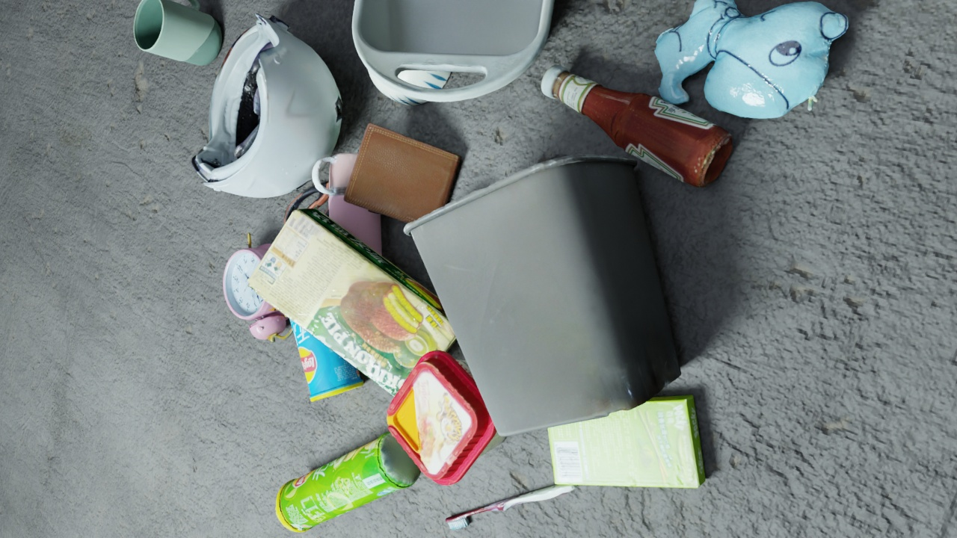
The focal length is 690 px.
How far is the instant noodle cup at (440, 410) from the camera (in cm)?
75.1
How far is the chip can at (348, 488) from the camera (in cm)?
88.6
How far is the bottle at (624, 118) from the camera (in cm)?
68.1
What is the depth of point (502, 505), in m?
0.77
